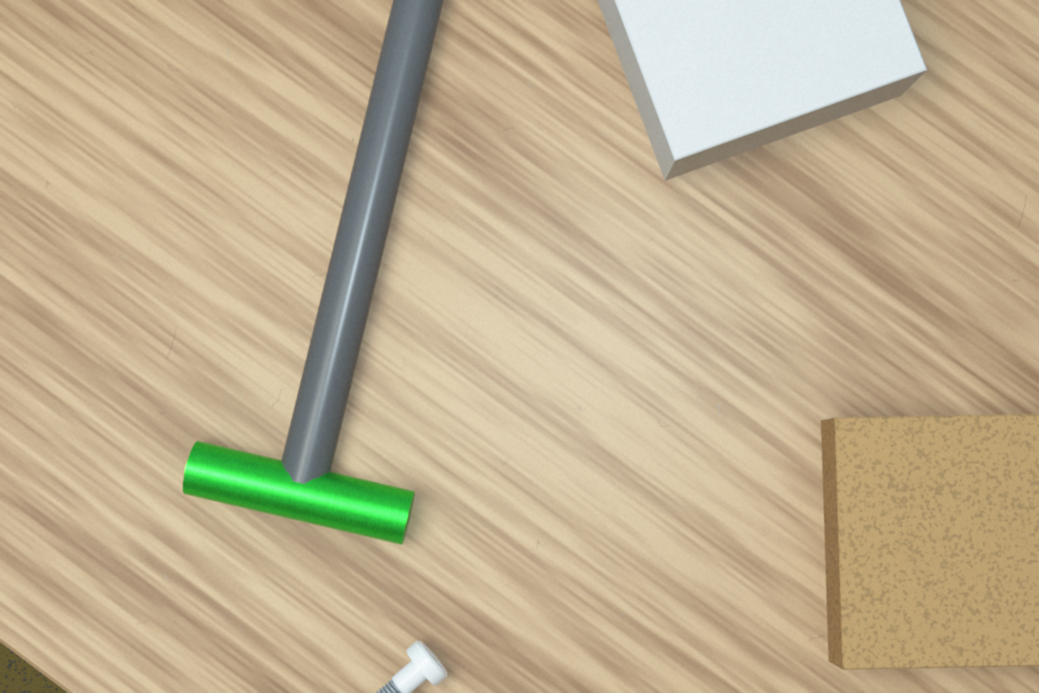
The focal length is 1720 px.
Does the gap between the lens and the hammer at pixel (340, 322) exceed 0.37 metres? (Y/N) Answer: Y
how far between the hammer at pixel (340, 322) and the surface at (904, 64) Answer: About 0.298 metres
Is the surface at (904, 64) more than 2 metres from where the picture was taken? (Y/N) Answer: N
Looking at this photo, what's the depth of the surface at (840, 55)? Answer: About 0.818 metres
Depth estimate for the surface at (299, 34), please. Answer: About 0.876 metres
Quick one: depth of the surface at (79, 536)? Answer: About 0.855 metres
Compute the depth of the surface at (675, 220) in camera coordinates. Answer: About 0.869 metres
